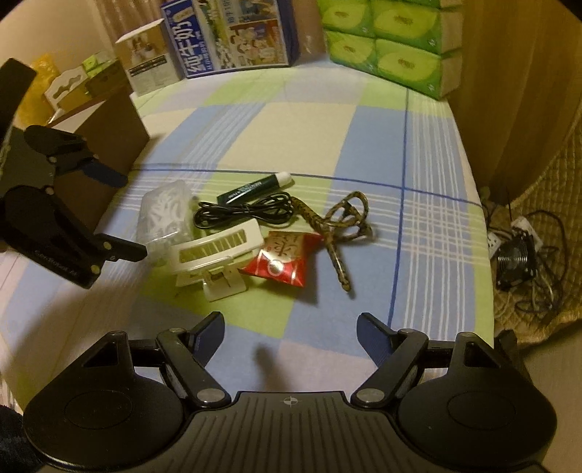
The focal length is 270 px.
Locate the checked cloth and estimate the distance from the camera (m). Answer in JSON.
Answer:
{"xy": [364, 146], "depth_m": 0.312}

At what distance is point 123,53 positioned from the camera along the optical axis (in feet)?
1.465

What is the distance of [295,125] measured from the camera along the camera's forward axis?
355 millimetres

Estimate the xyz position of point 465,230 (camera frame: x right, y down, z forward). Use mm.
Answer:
(173, -22, 231)

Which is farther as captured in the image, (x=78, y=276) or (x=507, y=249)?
(x=507, y=249)

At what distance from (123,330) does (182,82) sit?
0.619m

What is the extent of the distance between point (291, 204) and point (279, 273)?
0.087 m

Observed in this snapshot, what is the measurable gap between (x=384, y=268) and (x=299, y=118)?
10.25 inches

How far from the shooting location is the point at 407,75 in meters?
0.363

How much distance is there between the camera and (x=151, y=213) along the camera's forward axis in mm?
266

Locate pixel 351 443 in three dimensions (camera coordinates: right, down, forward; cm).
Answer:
(1.1, 3.7, 4.3)

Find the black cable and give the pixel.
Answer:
[236,214]

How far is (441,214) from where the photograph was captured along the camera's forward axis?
24.5 cm

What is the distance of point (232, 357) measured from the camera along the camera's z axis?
0.197 metres

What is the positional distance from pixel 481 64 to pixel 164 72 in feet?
2.617

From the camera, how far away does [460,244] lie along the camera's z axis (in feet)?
0.735

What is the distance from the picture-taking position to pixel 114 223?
0.303 m

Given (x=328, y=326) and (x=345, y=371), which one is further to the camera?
(x=328, y=326)

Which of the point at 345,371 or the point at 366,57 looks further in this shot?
the point at 366,57
